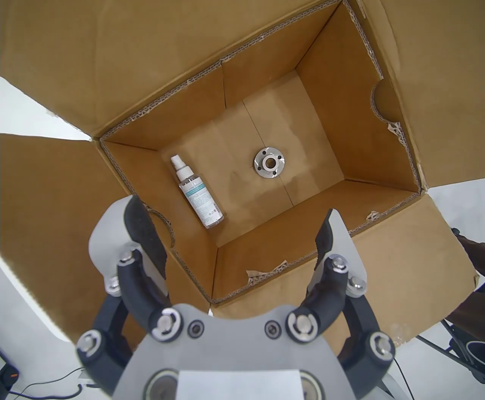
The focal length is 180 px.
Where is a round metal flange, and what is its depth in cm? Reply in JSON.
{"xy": [268, 160], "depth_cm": 29.4}
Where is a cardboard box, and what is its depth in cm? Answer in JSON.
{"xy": [368, 95], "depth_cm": 19.3}
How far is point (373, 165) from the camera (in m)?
0.24
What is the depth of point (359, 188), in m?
0.26
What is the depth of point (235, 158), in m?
0.29
